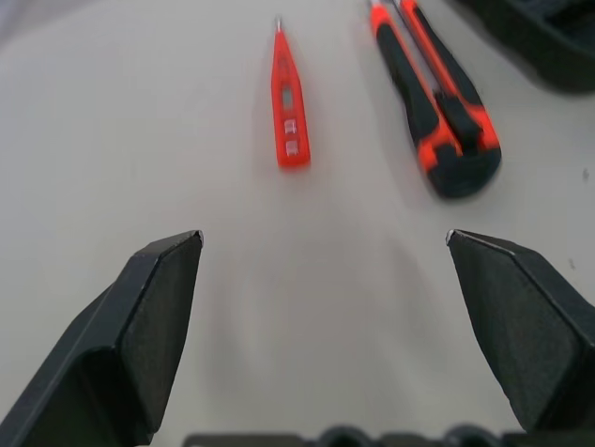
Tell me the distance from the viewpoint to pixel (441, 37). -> about 21.4 centimeters
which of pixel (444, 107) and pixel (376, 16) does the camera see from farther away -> pixel (376, 16)
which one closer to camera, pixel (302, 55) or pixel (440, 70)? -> pixel (440, 70)
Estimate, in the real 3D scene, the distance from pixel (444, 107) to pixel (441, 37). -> about 6.3 centimeters
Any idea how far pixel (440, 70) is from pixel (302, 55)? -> about 8.0 centimeters
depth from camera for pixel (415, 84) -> about 19.0 centimeters
